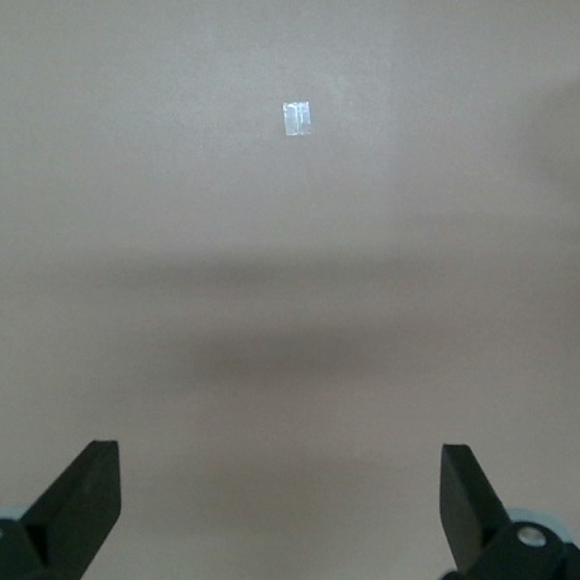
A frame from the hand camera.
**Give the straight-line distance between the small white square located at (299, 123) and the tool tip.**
approximately 39.0 cm

